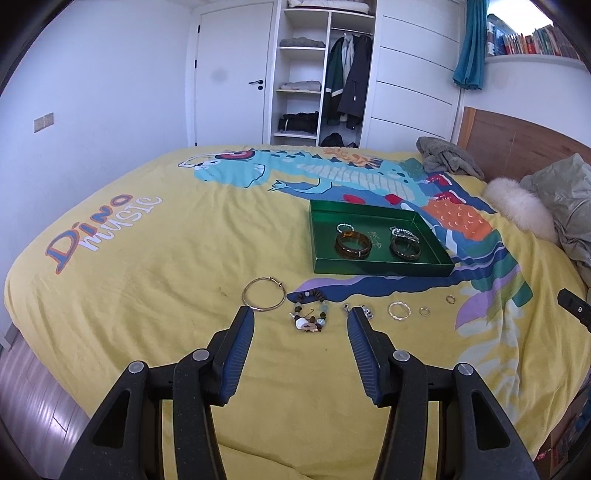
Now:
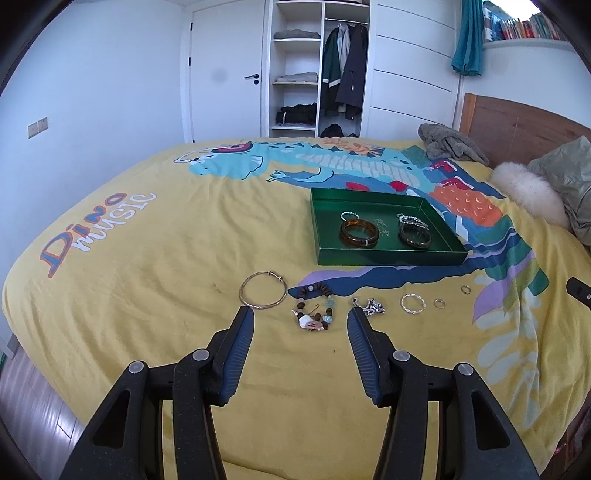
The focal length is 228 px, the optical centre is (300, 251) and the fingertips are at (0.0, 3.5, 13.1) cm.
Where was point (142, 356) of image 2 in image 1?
[151, 352]
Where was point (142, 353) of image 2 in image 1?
[151, 348]
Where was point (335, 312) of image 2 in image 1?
[328, 316]
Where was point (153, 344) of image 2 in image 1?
[163, 340]
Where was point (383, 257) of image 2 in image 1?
[375, 268]
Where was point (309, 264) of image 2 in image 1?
[306, 272]
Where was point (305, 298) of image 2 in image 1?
[301, 302]
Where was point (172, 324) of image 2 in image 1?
[181, 323]
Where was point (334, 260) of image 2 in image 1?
[329, 269]
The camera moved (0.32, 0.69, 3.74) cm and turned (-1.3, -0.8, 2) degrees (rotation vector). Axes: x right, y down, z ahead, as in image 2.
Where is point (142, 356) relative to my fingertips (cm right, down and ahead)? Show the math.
In image 1: (151, 352)
Lens distortion: too large to triangulate
Depth ≈ 21.1 cm
Right of the camera ≈ -19.8 cm
Down from the camera ≈ 13.1 cm
From the fingertips = (right, down, depth) - fingertips = (-19.8, 13.1, 21.1) - (0.0, 3.5, 13.1) = (-19.8, 9.6, 8.0) cm
Would the fingertips close on that exact spot? no
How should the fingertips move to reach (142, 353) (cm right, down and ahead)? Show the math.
In image 1: (151, 348)
Lens distortion: too large to triangulate
Depth ≈ 21.4 cm
Right of the camera ≈ -20.0 cm
Down from the camera ≈ 12.8 cm
From the fingertips = (right, down, depth) - fingertips = (-20.0, 12.8, 21.4) - (0.0, 3.5, 13.1) = (-20.0, 9.3, 8.3) cm
Would the fingertips close on that exact spot? no
